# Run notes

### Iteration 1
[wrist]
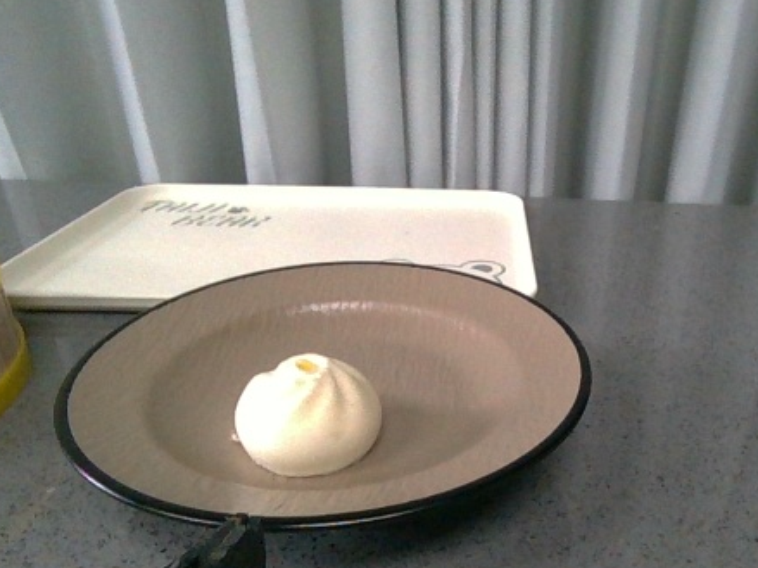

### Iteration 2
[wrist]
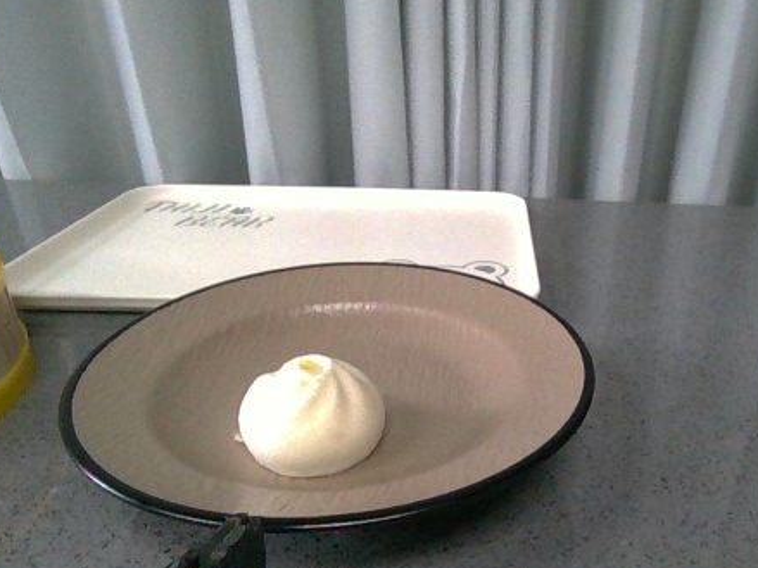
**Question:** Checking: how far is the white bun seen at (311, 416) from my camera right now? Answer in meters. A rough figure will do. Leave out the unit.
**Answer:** 0.26

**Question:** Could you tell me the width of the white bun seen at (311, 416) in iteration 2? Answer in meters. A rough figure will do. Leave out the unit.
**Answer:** 0.06

